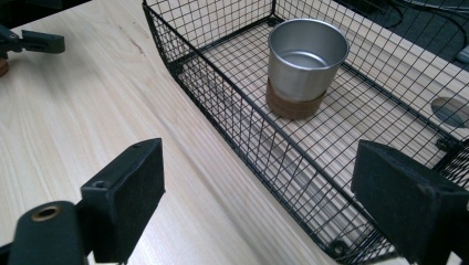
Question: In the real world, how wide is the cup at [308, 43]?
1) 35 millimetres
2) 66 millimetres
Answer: 2

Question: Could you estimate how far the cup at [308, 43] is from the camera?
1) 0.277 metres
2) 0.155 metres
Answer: 1

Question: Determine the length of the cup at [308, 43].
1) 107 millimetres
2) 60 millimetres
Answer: 1

